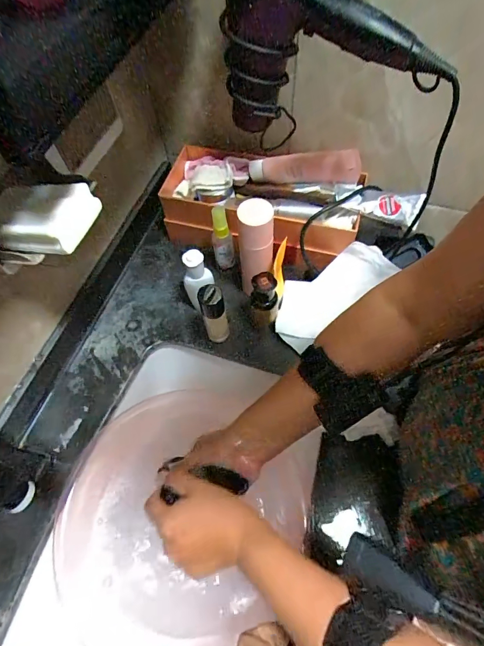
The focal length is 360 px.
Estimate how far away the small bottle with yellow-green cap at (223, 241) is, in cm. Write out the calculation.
Edges: (216, 205), (227, 270)
True span ≈ 10.3 cm
Apparent span = √((227 - 216)² + (270 - 205)²) = 66 px
Distance = focal length × true span / apparent span = 360 × 10.3 / 66 = 56.2 cm
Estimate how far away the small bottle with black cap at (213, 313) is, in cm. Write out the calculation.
Edges: (207, 285), (220, 343)
True span ≈ 8.6 cm
Apparent span = √((220 - 207)² + (343 - 285)²) = 59 px
Distance = focal length × true span / apparent span = 360 × 8.6 / 59 = 52.5 cm
